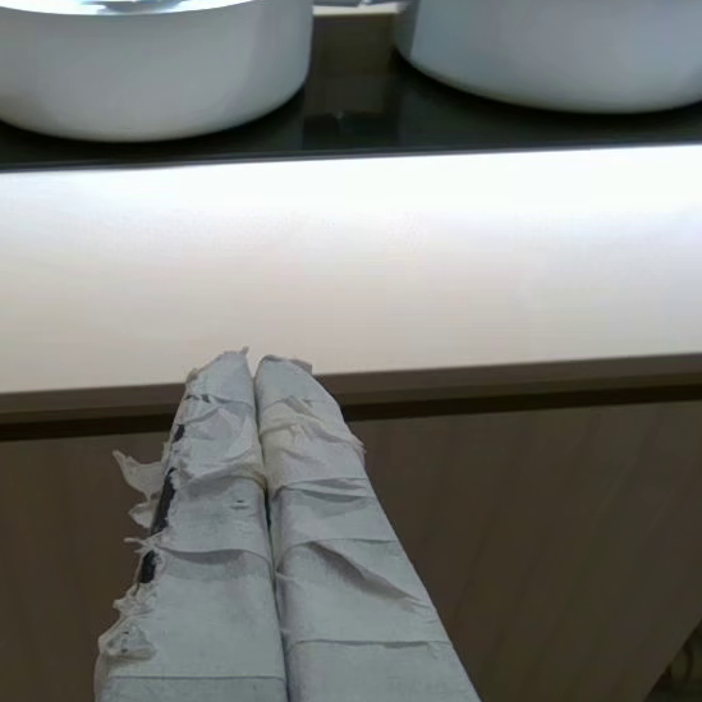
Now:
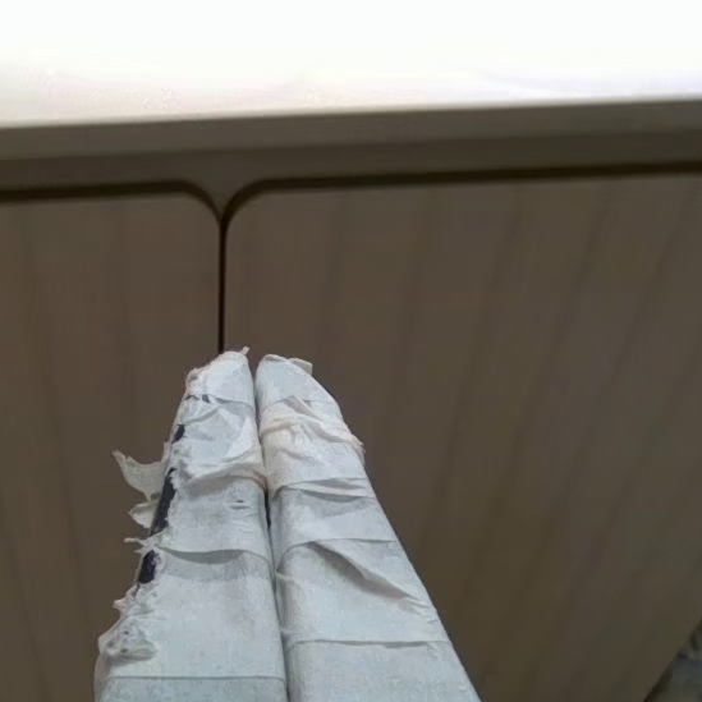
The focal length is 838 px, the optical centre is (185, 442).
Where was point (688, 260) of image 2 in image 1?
[592, 465]
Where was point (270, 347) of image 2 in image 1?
hidden
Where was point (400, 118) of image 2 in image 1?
[354, 379]
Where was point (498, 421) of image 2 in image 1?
[444, 576]
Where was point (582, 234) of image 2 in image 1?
[504, 450]
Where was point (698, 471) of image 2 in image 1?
[617, 607]
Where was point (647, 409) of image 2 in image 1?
[569, 565]
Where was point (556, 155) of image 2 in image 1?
[481, 396]
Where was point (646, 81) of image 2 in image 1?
[551, 340]
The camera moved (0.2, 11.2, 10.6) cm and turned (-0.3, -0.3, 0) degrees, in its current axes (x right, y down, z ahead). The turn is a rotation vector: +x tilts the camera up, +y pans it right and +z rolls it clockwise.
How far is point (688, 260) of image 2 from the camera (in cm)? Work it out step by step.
Same point in image 1: (592, 465)
Lens distortion: small
With the camera's turn undone = (592, 465) rotated by (0.3, 0.3, 0) degrees = (597, 461)
Shift in y = 461 - 260 = 201 px
Pixels from centre = 461 - 442 = 19 px
Depth = (focal length · move down - pixels from centre · move ahead) / shift = (838 · 11.2 - 19 · 10.6) / 201 = (9385.6 - 201.4) / 201 = 9184.2 / 201 = 45.7 cm
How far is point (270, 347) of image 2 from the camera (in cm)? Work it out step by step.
Same point in image 1: hidden, so can't triangulate
Depth by eye ≈ 47.1 cm
